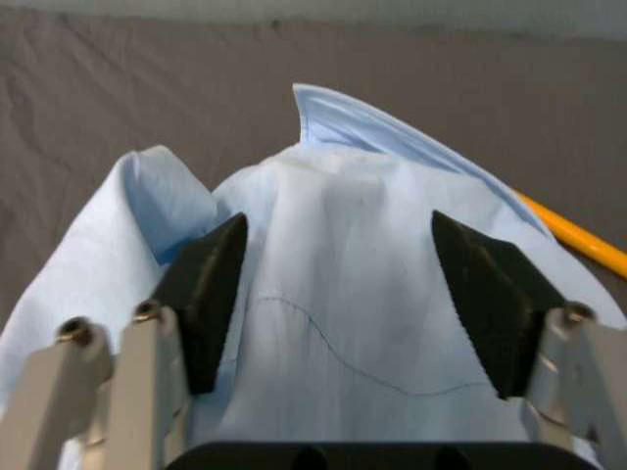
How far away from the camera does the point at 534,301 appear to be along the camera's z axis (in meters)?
0.087

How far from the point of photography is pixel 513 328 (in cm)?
9.1

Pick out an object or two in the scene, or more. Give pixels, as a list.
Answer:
- shirt (343, 303)

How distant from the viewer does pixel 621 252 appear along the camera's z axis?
0.727ft

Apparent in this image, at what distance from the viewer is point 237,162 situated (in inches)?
10.26

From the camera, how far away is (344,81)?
0.300m
